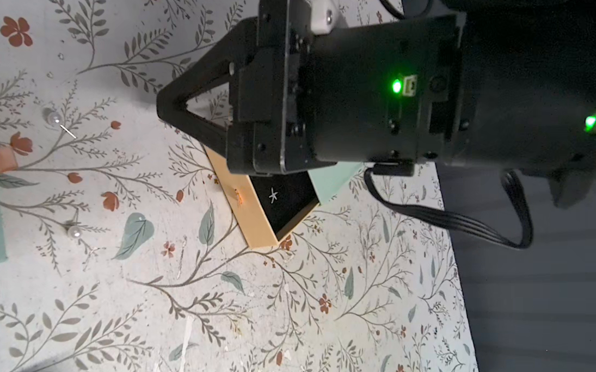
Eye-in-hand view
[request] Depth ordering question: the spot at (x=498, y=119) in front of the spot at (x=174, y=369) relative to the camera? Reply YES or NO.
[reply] YES.
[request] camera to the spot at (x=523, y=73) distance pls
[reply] 13.7cm.
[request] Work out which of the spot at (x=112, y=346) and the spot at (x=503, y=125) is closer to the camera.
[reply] The spot at (x=503, y=125).
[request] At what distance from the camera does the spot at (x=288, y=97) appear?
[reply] 14.7cm.
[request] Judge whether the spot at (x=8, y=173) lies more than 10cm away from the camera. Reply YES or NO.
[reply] YES.
